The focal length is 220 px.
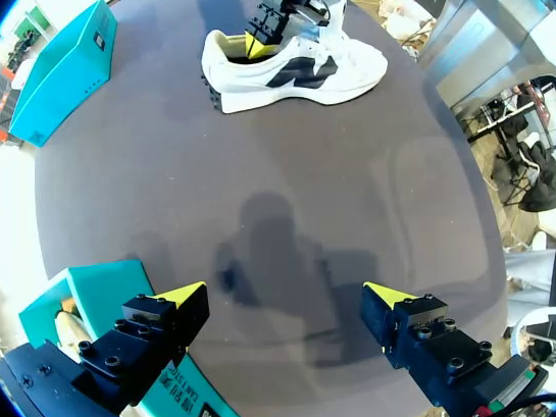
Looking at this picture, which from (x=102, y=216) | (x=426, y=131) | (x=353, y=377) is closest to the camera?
(x=353, y=377)

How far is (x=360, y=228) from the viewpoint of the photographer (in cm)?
28.2

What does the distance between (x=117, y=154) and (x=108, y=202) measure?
83mm

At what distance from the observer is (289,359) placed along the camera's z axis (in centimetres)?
25.7

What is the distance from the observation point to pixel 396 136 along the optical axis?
0.301 meters

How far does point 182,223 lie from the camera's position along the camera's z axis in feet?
0.910

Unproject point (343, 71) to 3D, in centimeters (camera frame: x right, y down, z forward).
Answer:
(9.5, -20.2, 26.3)

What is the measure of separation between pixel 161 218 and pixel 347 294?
0.281 metres

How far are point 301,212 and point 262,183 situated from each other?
0.212ft

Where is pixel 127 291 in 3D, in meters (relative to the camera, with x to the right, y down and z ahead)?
(-0.191, 0.104, 0.209)

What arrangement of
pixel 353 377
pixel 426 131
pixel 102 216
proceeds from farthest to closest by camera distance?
pixel 426 131 > pixel 102 216 > pixel 353 377

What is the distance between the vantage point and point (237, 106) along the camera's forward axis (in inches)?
11.39

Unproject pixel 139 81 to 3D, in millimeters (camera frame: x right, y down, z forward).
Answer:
(-279, -250, 307)

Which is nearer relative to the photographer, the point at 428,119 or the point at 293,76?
the point at 293,76

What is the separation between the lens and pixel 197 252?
0.897ft

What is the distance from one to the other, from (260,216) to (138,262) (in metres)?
0.197

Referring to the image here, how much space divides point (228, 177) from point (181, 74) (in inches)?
9.00

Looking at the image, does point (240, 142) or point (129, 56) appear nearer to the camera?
point (240, 142)

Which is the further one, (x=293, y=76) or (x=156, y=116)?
(x=156, y=116)

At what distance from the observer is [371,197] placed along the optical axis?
11.31 inches

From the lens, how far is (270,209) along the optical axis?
11.12 inches

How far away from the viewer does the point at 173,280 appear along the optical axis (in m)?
0.267

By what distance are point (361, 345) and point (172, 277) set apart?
0.293m
